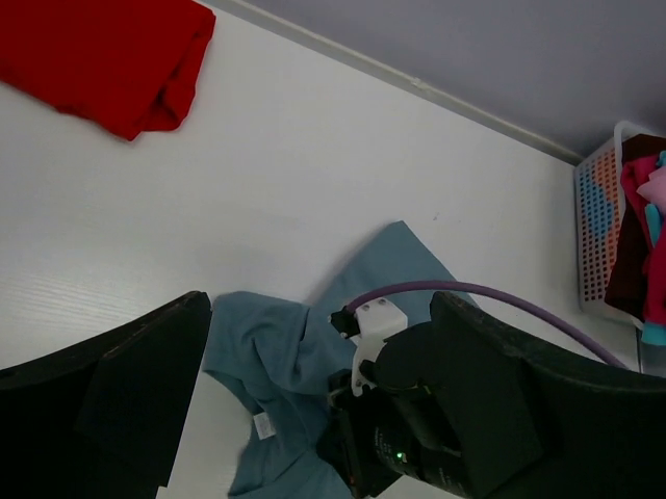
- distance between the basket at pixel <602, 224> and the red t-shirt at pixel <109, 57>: 0.720 m.
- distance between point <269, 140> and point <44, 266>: 0.277 m.
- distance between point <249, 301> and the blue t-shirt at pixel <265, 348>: 0.055 m.
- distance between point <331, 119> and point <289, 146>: 0.078 m.
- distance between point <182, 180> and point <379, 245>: 0.251 m.
